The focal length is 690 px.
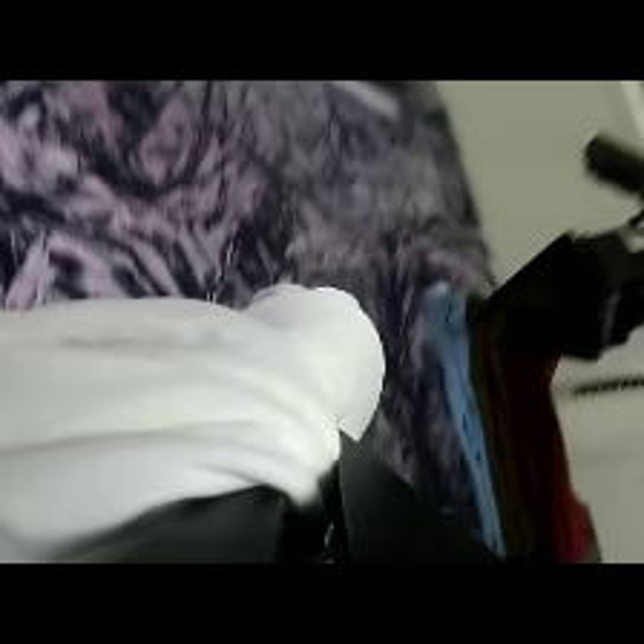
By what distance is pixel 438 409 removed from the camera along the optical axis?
0.797m

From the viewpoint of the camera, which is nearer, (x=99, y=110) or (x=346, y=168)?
(x=99, y=110)

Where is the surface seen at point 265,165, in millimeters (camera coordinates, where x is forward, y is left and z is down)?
(685, 36, -168)

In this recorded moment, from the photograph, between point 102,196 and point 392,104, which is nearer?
point 102,196

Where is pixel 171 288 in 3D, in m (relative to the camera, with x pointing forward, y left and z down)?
(0.524, 0.099, -0.035)

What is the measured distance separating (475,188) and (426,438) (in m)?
0.557

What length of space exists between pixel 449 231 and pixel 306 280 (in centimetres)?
40.1

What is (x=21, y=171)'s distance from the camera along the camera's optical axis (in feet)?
1.490

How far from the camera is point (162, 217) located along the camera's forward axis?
0.543m

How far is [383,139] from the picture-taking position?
0.922 metres

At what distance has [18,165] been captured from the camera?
45.3 cm

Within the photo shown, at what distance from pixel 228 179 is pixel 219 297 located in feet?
0.423

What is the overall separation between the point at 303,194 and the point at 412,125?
0.367 metres

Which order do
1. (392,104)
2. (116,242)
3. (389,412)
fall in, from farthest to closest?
(392,104), (389,412), (116,242)

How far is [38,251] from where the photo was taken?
441 millimetres

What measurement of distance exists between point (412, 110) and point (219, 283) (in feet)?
1.938

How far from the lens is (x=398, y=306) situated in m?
0.802

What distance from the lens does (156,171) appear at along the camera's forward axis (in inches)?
21.97

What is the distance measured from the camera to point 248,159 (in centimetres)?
66.6

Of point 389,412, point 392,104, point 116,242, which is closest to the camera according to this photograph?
point 116,242

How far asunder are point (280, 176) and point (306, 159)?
6.6 cm

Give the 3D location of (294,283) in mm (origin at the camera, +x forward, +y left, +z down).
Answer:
(656, 7, -49)

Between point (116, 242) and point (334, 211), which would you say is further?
point (334, 211)
